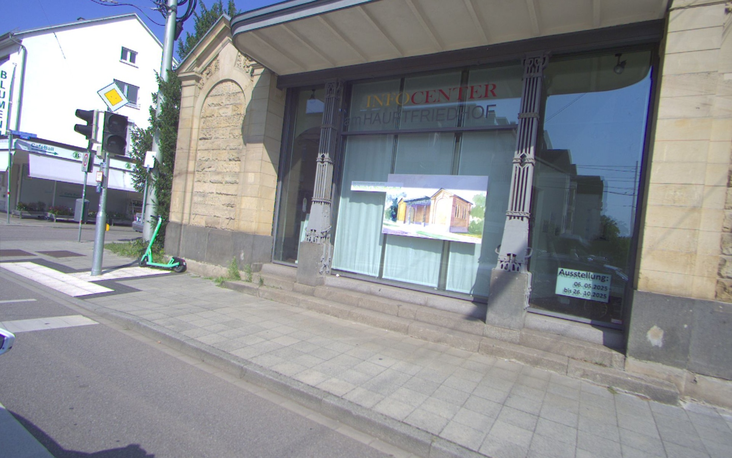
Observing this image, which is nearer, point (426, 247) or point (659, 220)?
point (659, 220)

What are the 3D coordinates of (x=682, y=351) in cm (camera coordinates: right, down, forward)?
(336, 115, 402)

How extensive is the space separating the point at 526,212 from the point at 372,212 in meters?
2.78

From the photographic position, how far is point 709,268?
13.1 feet

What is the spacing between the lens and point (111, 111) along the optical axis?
728 centimetres

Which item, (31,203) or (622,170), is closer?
(622,170)

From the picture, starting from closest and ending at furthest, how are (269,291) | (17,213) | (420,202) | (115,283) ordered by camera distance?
(420,202)
(269,291)
(115,283)
(17,213)

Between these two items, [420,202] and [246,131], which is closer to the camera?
[420,202]

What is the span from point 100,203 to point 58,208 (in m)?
2.01

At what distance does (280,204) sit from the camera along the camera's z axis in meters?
7.82

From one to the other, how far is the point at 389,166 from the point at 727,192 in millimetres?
4508

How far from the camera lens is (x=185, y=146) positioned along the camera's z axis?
864 cm

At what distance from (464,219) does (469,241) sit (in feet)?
1.14

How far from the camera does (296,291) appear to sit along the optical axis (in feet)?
22.2

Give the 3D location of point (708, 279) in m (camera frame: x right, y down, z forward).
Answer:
(3.64, 0.42, 4.02)

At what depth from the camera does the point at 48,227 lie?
16.7 metres

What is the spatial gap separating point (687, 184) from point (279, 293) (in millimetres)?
5828

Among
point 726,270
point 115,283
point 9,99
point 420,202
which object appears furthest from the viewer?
point 9,99

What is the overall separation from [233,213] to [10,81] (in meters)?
25.0

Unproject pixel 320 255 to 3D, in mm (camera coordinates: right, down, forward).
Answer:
(-835, 271, 6607)

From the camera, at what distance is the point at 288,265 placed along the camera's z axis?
7617 mm

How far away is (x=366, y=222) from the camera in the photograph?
703 centimetres

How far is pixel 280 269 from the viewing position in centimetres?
739
